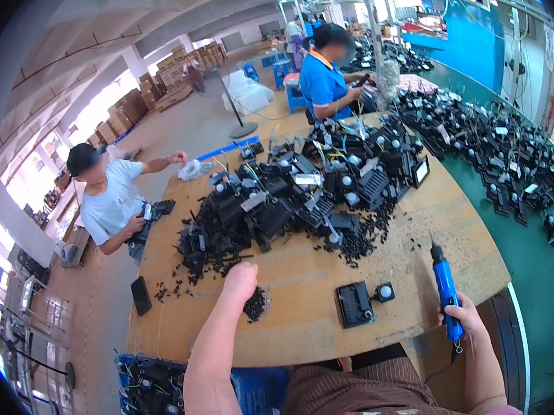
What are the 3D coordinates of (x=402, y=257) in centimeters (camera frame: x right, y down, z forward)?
(32.6, 13.0, 47.7)

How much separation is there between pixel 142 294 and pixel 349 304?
0.70 m

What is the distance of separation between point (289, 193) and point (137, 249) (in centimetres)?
99.6

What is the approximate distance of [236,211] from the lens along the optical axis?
643 mm

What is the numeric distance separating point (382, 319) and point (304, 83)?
1.16m

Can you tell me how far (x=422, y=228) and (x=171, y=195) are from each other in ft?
3.48

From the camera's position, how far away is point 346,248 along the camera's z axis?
0.55 m

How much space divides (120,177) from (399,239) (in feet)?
4.38

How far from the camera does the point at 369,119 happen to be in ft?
2.85

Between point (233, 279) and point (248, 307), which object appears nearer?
point (233, 279)

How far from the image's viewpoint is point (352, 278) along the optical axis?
0.49 m

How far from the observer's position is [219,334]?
0.34 metres

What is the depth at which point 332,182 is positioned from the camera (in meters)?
0.64

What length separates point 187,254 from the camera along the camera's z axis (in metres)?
0.64

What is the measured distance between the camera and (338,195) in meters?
0.66

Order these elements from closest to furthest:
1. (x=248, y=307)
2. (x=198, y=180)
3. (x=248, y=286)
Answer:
(x=248, y=286)
(x=248, y=307)
(x=198, y=180)

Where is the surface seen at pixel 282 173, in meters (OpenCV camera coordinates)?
(0.018, -0.108, 0.668)

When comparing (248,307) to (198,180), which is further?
(198,180)

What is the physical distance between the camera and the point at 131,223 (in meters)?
0.94

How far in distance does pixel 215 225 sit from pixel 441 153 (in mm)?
891

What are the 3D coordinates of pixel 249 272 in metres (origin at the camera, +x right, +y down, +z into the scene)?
(-0.067, 0.154, 0.492)

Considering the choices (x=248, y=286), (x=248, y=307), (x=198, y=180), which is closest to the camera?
(x=248, y=286)
